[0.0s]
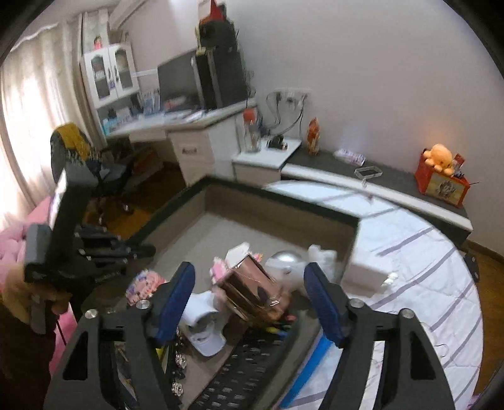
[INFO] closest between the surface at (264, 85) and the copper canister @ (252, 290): The copper canister @ (252, 290).
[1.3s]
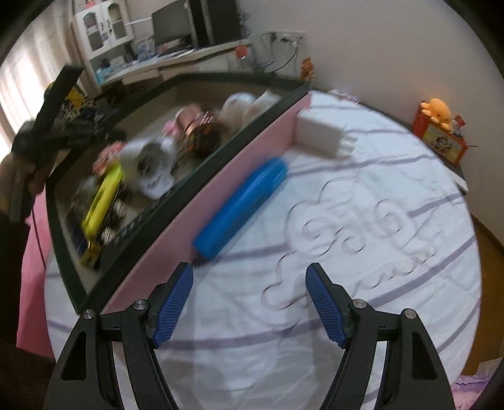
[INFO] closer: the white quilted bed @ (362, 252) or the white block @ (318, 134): The white quilted bed.
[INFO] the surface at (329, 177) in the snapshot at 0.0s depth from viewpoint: 0.890 m.
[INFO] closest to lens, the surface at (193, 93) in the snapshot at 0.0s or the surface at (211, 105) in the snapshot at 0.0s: The surface at (211, 105) in the snapshot at 0.0s.
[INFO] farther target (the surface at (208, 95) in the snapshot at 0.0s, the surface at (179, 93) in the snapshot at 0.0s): The surface at (179, 93) in the snapshot at 0.0s.
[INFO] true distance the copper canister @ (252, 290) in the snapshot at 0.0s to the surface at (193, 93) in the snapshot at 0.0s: 1.408 m.
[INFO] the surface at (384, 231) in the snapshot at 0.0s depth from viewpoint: 0.231 m.
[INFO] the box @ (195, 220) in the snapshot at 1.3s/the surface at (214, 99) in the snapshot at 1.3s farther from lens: The surface at (214, 99) in the snapshot at 1.3s.
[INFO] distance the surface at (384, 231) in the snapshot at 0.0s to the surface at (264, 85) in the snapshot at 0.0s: 1.182 m.
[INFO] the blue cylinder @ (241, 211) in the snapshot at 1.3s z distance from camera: 0.133 m.
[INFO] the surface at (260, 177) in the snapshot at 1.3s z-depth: 0.144 m.
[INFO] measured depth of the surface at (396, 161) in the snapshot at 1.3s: 0.167 m.
